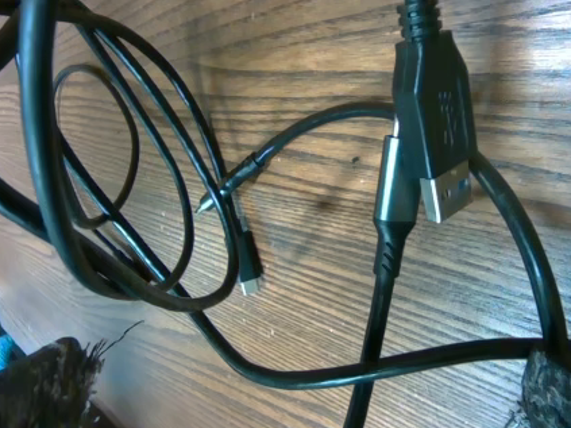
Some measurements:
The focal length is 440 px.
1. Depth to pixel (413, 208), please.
The camera is 10.0 centimetres from pixel (413, 208).
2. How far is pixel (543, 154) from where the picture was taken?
Close to 10.9 centimetres.
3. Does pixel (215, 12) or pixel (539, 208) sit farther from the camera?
Pixel (215, 12) is further.
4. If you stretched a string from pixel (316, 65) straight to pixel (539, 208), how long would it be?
Around 8.6 centimetres, point to point.
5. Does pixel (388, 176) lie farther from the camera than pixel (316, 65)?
Nope
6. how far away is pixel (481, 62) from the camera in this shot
Maybe 11.3 centimetres.
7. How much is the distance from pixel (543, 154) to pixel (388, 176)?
That's roughly 4.5 centimetres.
